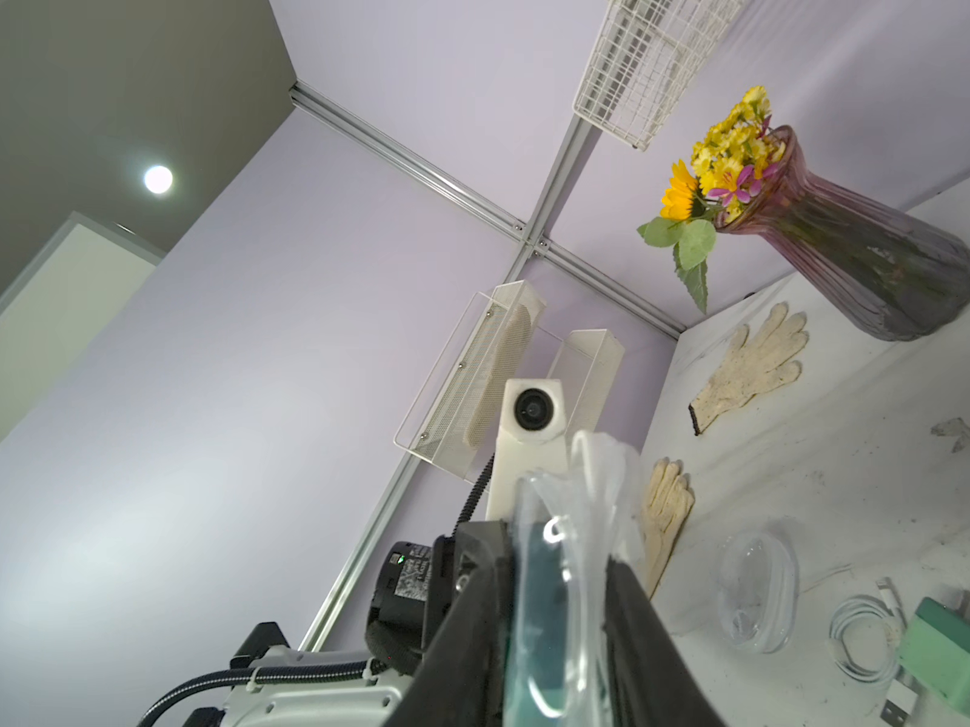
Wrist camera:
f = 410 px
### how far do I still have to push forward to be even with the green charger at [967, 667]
77 millimeters

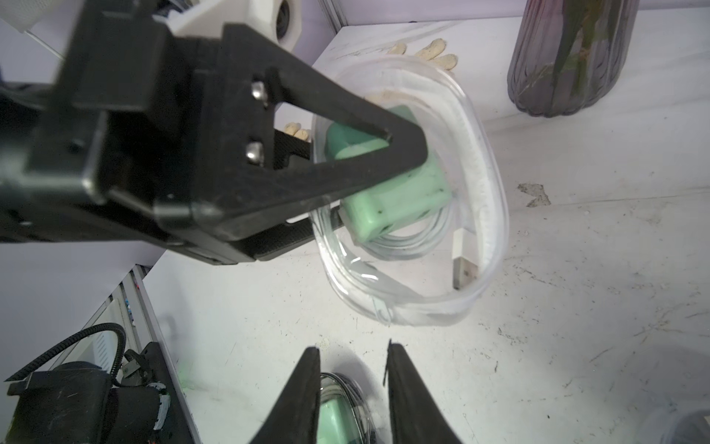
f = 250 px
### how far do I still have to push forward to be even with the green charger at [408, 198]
31 millimeters

